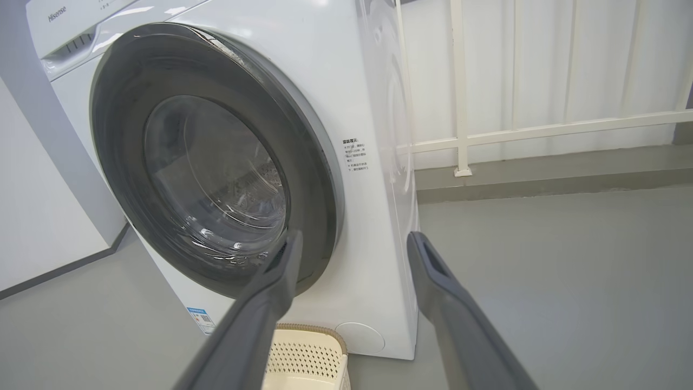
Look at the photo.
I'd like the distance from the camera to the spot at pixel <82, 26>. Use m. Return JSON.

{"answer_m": 0.399}

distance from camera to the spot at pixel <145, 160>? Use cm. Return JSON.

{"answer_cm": 49.8}

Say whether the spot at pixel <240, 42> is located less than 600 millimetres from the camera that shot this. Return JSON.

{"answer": true}

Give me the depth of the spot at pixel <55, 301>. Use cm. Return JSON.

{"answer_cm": 114.3}

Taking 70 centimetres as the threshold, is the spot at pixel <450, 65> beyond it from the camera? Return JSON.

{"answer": true}

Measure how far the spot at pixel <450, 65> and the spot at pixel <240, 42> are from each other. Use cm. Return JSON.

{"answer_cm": 89.7}

